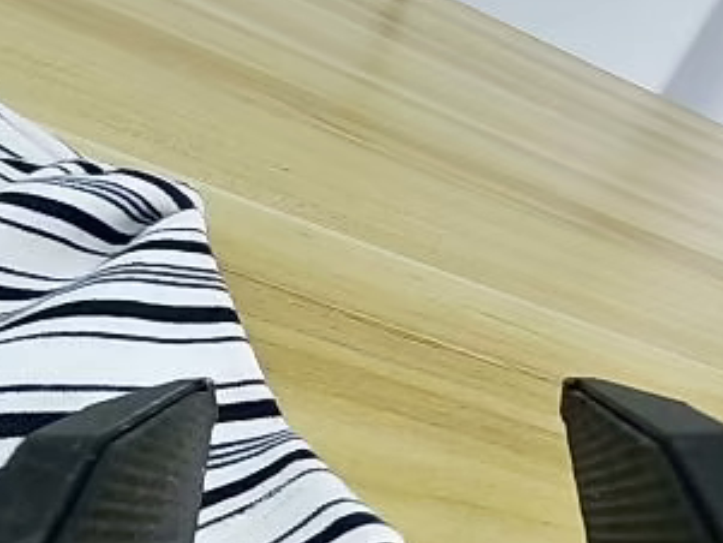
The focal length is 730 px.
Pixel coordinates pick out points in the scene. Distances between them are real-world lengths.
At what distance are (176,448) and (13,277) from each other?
6.5 cm

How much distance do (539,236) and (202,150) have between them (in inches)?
5.28

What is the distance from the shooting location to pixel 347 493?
119 millimetres

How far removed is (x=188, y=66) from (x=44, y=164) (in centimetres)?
13.2

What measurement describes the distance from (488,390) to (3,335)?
10.9 centimetres

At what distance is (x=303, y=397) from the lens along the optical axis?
0.152m

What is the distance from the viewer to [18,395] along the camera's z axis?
0.111m

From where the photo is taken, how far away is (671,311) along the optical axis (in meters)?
0.279

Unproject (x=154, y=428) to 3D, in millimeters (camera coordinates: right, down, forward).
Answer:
(-23, 18, 83)

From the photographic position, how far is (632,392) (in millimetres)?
93

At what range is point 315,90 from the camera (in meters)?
0.343

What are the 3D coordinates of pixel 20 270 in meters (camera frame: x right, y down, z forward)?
(-0.062, 0.000, 0.138)

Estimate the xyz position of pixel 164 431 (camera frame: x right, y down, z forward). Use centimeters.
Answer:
(-2.3, 1.9, 8.6)

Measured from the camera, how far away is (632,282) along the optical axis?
290 mm

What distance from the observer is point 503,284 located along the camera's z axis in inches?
9.36

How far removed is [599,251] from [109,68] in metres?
0.199

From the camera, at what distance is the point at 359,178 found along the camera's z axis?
0.269 meters
